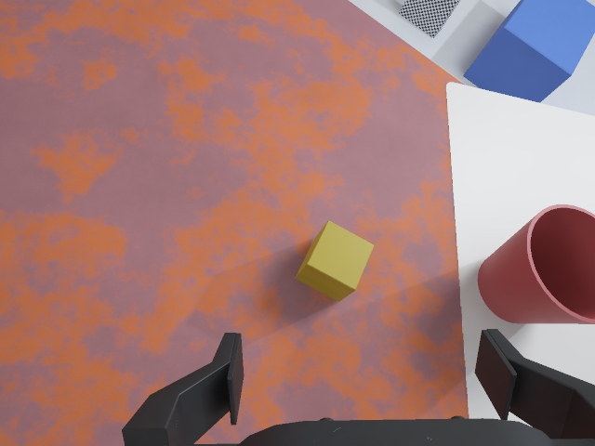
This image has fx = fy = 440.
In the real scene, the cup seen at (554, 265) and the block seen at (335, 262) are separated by 20.7 centimeters, point to point.
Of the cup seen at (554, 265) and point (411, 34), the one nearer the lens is the cup seen at (554, 265).
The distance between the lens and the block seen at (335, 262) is 32.1 centimeters.
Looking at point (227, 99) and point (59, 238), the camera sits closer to point (59, 238).
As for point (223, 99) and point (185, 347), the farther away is point (223, 99).
